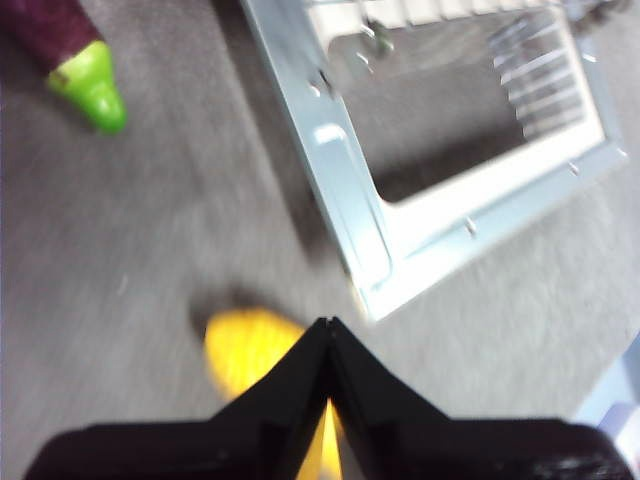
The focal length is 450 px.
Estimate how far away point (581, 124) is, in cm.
33.0
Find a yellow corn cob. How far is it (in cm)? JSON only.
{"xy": [246, 346], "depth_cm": 18.8}
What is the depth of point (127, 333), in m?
0.193
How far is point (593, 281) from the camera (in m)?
0.405
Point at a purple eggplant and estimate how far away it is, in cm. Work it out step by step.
Location: (70, 39)
Opposite edges: (46, 76), (99, 33)
Apparent size = sqrt((99 - 46)^2 + (76 - 33)^2) = 68 px
Actual size: about 2.7 cm
Distance from the camera = focal length * actual size / apparent size = 450 * 2.7 / 68 = 17.9 cm
